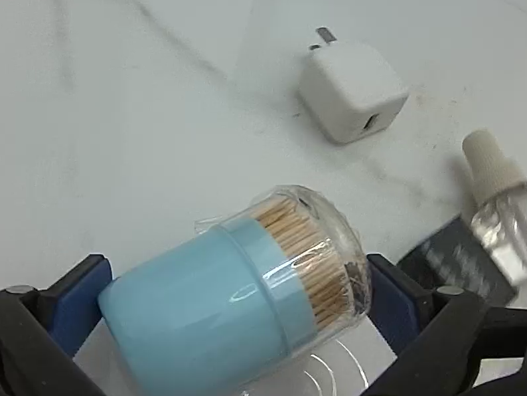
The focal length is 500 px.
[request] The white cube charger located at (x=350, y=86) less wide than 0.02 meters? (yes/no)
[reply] No.
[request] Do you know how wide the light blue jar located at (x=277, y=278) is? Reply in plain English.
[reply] Width-wise, the light blue jar located at (x=277, y=278) comes in at 0.040 meters.
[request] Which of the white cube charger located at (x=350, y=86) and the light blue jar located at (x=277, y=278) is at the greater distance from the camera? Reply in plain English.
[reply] As for the white cube charger located at (x=350, y=86) and the light blue jar located at (x=277, y=278), the farther away is the white cube charger.
